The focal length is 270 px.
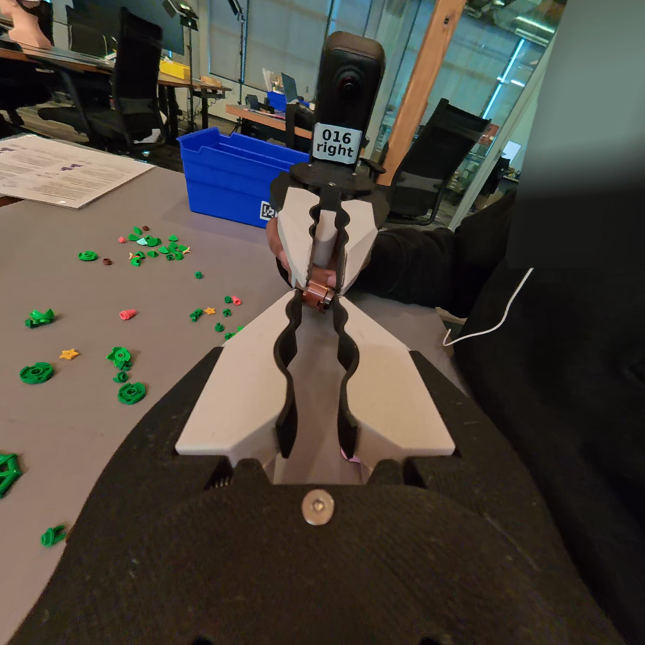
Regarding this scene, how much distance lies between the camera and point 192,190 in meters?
0.428

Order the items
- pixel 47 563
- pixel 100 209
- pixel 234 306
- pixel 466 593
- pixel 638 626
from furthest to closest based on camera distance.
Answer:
1. pixel 100 209
2. pixel 234 306
3. pixel 638 626
4. pixel 47 563
5. pixel 466 593

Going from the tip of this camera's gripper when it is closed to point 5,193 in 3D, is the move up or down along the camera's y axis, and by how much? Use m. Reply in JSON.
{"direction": "up", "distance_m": 0.151}

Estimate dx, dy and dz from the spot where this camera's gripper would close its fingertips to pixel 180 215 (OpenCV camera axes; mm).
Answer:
(-226, -156, 277)

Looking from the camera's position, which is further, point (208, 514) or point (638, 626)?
point (638, 626)

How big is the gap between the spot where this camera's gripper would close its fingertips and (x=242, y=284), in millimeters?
206

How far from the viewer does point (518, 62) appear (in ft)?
14.320

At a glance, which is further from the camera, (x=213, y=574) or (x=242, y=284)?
(x=242, y=284)

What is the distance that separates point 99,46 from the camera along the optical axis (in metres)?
2.908

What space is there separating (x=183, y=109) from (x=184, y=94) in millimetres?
206

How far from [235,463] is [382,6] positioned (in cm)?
757.3

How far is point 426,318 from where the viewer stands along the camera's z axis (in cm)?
38.6

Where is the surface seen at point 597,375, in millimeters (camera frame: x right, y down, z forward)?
(194, 38, 191)

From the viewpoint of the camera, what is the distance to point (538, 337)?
0.232m

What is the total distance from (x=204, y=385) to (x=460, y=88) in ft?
22.581

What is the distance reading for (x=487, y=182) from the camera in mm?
4260

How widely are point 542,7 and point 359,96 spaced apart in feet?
19.708

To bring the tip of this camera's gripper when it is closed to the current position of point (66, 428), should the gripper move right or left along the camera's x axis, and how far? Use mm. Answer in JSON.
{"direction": "left", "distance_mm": 158}

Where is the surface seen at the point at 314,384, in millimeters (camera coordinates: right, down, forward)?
(-7, 55, 243)

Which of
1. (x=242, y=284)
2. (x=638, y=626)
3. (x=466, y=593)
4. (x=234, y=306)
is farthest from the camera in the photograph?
(x=242, y=284)

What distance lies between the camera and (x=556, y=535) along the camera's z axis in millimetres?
50

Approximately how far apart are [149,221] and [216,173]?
0.396 ft

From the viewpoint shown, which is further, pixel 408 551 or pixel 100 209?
pixel 100 209

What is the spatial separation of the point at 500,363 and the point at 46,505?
0.335 meters

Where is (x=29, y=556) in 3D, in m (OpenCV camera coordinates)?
(-0.135, 0.108, 0.124)

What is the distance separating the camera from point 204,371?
85mm

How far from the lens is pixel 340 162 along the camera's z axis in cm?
24.3
